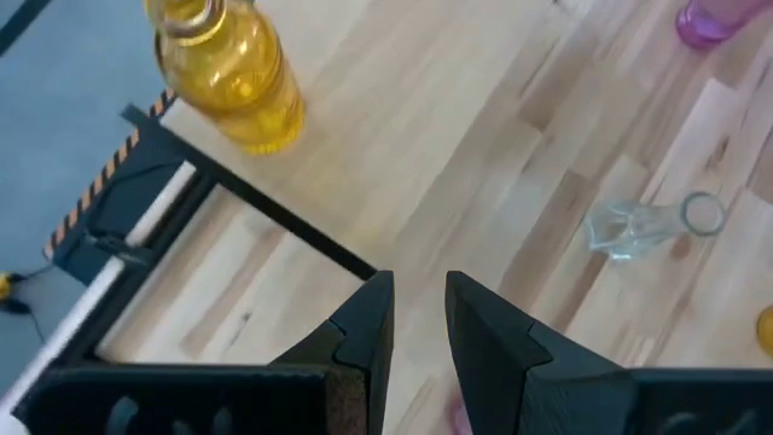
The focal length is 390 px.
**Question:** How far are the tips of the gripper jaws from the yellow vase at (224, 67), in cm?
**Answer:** 15.9

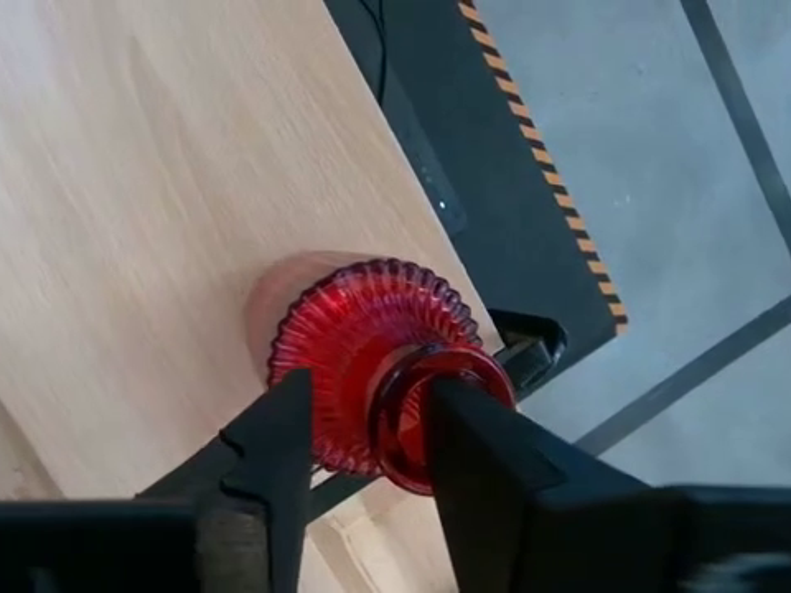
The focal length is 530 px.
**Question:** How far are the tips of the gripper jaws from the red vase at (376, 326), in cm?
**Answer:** 2.4

